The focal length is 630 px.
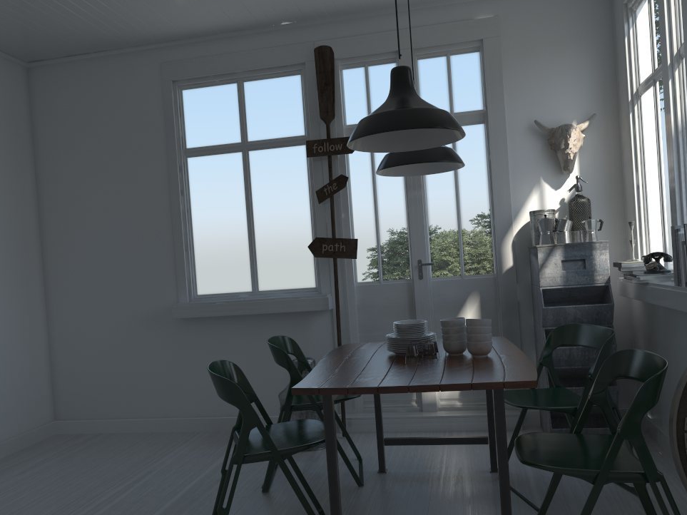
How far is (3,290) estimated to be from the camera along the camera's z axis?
5.68 m

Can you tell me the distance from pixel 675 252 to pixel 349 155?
292 centimetres

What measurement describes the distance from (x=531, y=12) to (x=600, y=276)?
2.32 metres

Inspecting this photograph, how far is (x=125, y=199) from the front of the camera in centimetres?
607

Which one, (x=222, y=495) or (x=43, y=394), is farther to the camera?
(x=43, y=394)

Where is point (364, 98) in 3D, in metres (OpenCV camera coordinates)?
(0.19, -1.42, 5.70)

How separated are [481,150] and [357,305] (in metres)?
1.74

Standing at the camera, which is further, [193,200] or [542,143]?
[193,200]

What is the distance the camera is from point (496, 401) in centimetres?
275

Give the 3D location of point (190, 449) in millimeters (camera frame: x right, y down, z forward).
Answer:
(-1297, 1633, 5317)

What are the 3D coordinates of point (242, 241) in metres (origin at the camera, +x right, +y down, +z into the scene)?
(-0.95, -0.15, 5.91)

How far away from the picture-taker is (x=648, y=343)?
15.7 ft

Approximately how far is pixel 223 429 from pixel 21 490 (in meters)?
1.80

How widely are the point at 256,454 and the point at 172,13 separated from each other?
3.87 meters

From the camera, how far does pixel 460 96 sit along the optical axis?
5.54 meters

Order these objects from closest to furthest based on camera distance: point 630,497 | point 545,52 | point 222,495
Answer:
point 222,495, point 630,497, point 545,52

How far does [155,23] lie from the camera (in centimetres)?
552

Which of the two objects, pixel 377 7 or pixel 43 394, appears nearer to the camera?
pixel 377 7

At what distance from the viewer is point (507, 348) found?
3.72 metres

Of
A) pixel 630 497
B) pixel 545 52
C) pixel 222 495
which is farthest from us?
pixel 545 52

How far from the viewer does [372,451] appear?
4.93 meters

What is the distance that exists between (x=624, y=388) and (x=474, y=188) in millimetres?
2081

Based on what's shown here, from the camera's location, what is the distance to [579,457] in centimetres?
275
